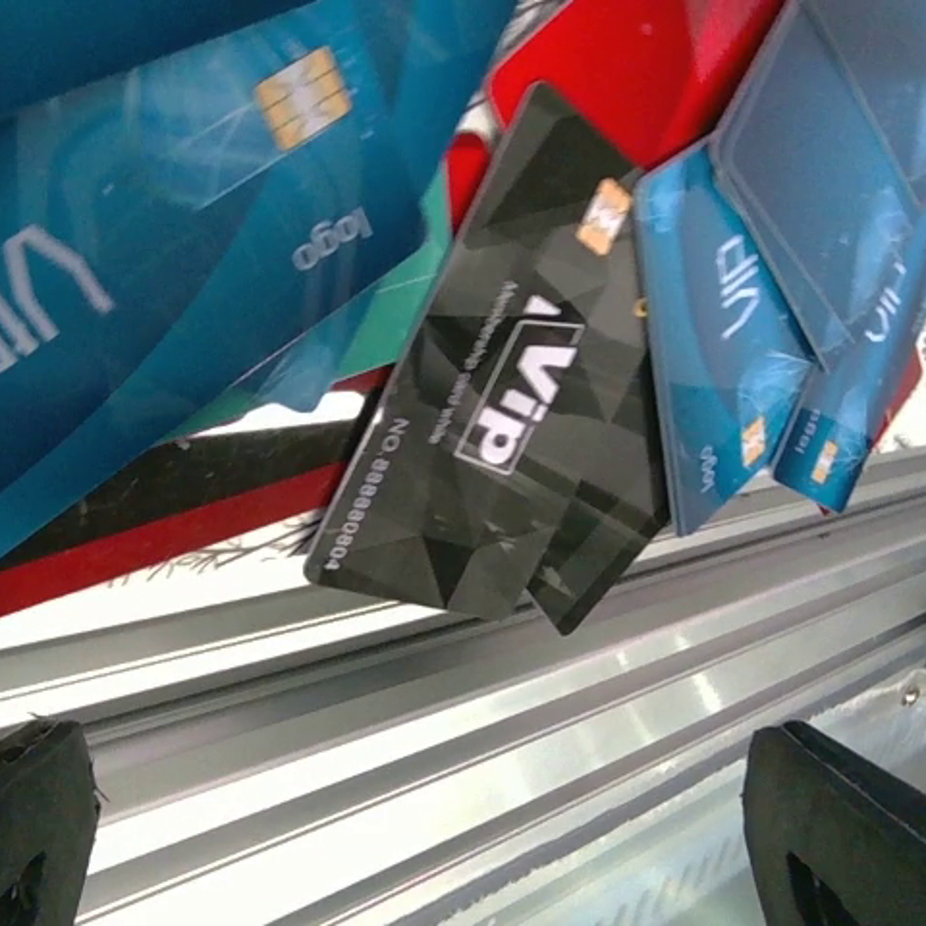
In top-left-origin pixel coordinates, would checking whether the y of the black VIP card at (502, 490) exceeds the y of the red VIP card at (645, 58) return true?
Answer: Yes.
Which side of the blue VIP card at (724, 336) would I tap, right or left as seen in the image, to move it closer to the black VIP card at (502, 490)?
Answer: Right.
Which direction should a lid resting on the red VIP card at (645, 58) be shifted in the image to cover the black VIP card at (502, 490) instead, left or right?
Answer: Left.
